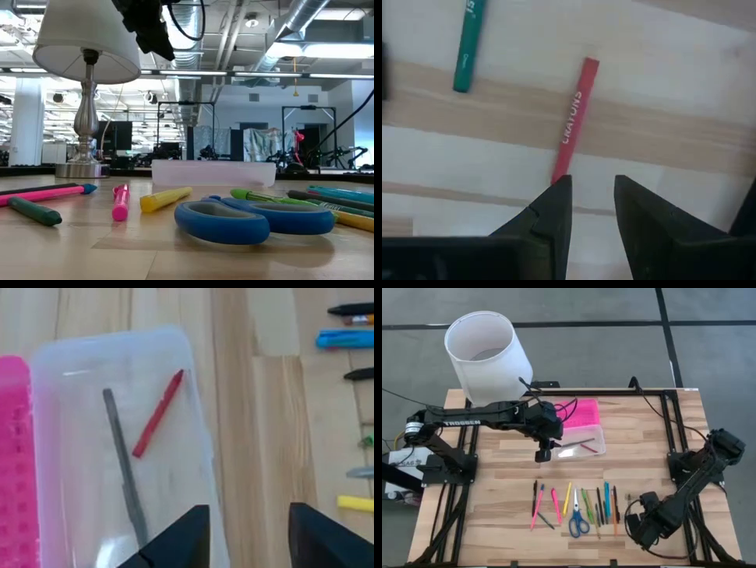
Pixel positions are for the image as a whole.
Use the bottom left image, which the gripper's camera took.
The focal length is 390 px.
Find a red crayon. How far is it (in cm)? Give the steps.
Location: (158, 414)
Edge pixels: (135, 457), (183, 370)
Size in the image = sqrt((183 - 135)^2 + (457 - 370)^2) = 99 px
Physical size: about 8.9 cm
Distance = focal length * physical size / size in the image = 390 * 8.9 / 99 = 35.1 cm
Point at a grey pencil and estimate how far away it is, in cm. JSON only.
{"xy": [123, 464], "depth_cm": 32.8}
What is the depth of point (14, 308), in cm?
37.6
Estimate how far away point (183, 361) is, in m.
0.349
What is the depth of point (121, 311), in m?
0.374
